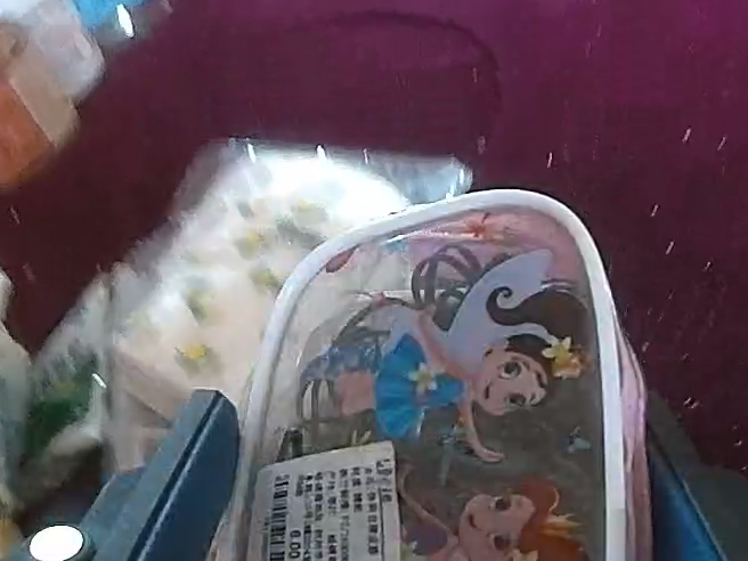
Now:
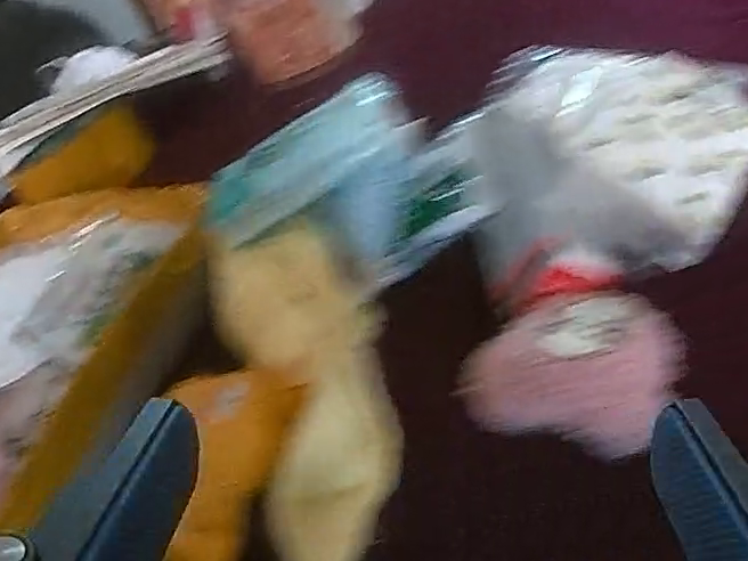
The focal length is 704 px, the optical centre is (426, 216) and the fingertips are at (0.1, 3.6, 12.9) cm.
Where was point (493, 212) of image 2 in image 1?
[107, 433]
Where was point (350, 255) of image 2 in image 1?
out of view
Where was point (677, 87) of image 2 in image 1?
[281, 225]
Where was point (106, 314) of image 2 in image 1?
out of view
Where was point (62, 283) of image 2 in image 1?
out of view
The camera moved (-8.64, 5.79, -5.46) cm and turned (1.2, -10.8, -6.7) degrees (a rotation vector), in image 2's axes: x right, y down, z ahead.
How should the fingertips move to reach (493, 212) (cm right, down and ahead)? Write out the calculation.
Match in image 1: (107, 433)
Lens distortion: too large to triangulate
Depth by eye ≈ 24.7 cm
Right of the camera = (x - centre x) * depth / focal length = (493 - 426) * 24.7 / 704 = 2.4 cm
Down from the camera = (y - centre y) * depth / focal length = (212 - 216) * 24.7 / 704 = -0.1 cm
From the fingertips = (right, down, depth) - fingertips = (2.4, -0.1, 24.7) - (0.1, 3.6, 12.9) = (2.3, -3.7, 11.8) cm
Between the fingers? no
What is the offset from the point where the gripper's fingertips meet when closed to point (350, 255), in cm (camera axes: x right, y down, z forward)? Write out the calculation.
Match in image 1: out of view, so can't triangulate
Depth by eye ≈ 25.5 cm
Right of the camera = (x - centre x) * depth / focal length = (350 - 426) * 25.5 / 704 = -2.8 cm
Down from the camera = (y - centre y) * depth / focal length = (255 - 216) * 25.5 / 704 = 1.4 cm
From the fingertips = (right, down, depth) - fingertips = (-2.8, 1.4, 25.5) - (0.1, 3.6, 12.9) = (-2.9, -2.2, 12.6) cm
Between the fingers? no
